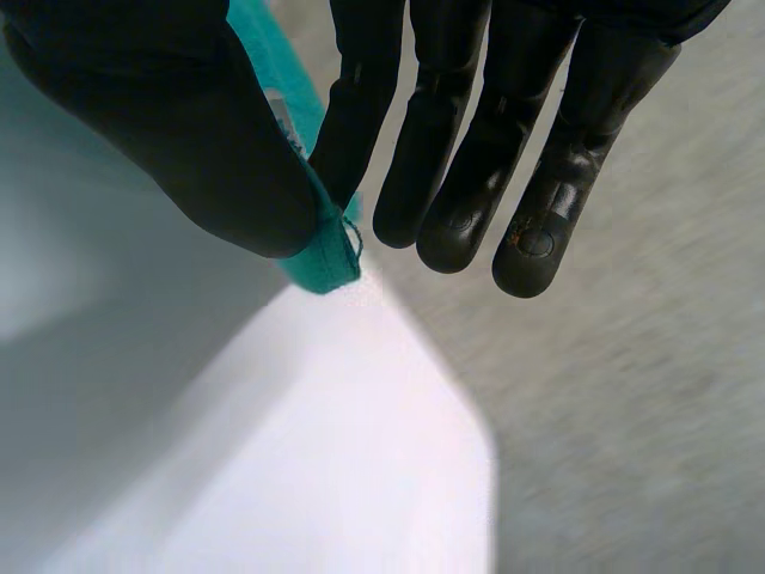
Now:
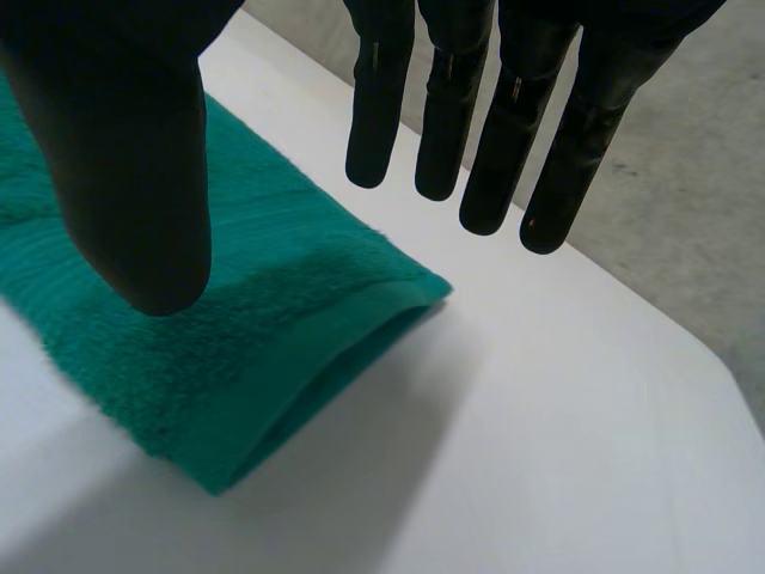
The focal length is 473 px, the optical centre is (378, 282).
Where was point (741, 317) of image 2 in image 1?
[516, 410]
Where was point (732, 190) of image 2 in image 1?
[539, 313]
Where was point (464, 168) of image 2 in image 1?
hidden
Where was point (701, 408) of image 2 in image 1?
[450, 506]
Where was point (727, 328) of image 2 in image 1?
[503, 416]
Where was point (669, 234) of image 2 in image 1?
[485, 331]
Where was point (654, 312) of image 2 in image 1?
[453, 392]
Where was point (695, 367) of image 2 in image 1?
[464, 456]
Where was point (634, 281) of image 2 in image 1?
[447, 359]
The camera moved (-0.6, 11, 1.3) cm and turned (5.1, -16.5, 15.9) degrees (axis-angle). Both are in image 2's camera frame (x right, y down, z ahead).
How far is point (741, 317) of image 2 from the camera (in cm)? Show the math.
Match in image 1: (516, 410)
Lens distortion: small
Without the rotation = (516, 410) rotated by (-5.1, 16.5, -15.9) degrees = (732, 408)
Disparity in y = 408 − 317 = 91 px
Pixels from centre = 408 − 282 = 126 px
Depth = (focal length × move down − pixels from centre × move ahead) ÷ disparity = (473 × 11 − 126 × 1.3) ÷ 91 = (5203 − 163.8) ÷ 91 = 5039.2 ÷ 91 = 55.4 cm
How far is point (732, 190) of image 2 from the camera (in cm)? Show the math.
Match in image 1: (539, 313)
Lens distortion: small
Without the rotation = (539, 313) rotated by (-5.1, 16.5, -15.9) degrees = (722, 290)
Disparity in y = 290 − 190 = 100 px
Pixels from centre = 290 − 282 = 8 px
Depth = (focal length × move down − pixels from centre × move ahead) ÷ disparity = (473 × 11 − 8 × 1.3) ÷ 100 = (5203 − 10.4) ÷ 100 = 5192.6 ÷ 100 = 51.9 cm
